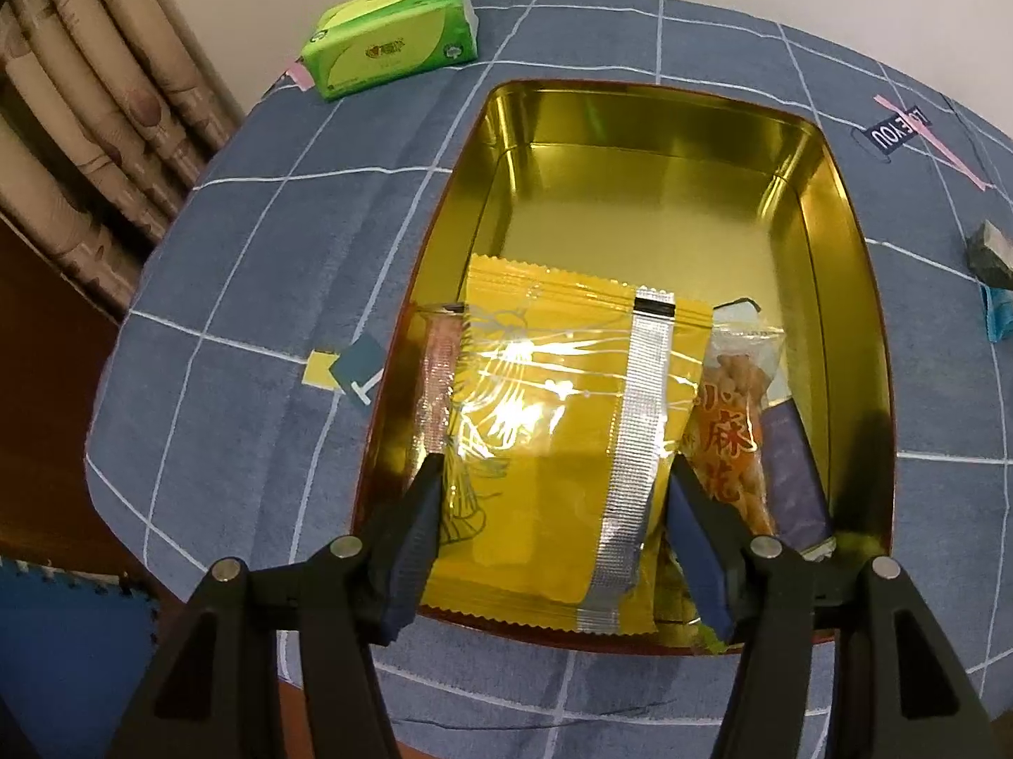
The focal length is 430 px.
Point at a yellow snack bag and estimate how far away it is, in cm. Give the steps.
Position in the image: (575, 382)
Edges: (448, 430), (669, 471)
Size in pixels = √((669 - 448)² + (471 - 430)²) = 225 px
Physical size ≈ 5.6 cm
Distance = focal length · physical size / size in pixels = 430 · 5.6 / 225 = 10.7 cm
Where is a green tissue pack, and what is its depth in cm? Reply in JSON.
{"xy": [414, 26], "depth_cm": 24.1}
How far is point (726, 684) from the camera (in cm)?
12.4
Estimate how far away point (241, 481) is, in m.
0.167
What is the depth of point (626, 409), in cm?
10.4
